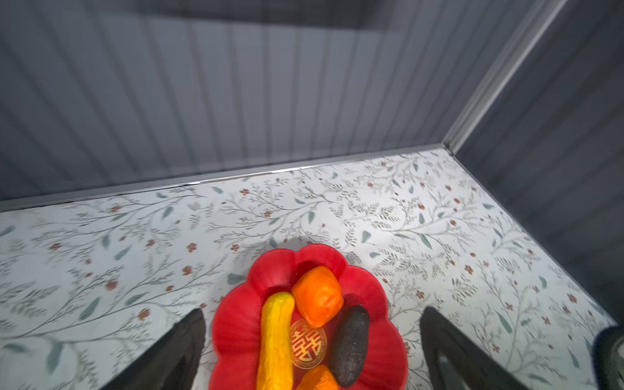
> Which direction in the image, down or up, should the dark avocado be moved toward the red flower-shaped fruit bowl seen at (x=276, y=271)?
Up
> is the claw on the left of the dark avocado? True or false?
True
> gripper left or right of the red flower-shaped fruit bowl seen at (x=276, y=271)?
Right
